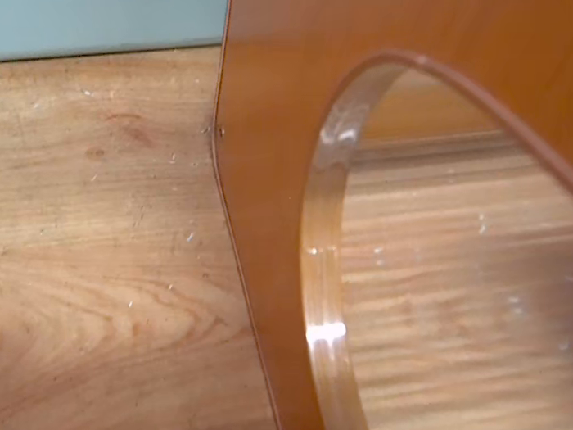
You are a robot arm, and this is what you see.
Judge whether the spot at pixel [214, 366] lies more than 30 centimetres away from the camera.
No.
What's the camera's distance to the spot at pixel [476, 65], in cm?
Approximately 7.4 centimetres.
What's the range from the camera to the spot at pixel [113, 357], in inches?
Approximately 6.7 inches.
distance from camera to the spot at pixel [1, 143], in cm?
Approximately 20.5 centimetres.
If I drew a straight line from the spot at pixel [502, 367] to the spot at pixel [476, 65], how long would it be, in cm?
Approximately 14.7 centimetres.
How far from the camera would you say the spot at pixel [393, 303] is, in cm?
Approximately 20.4 centimetres.
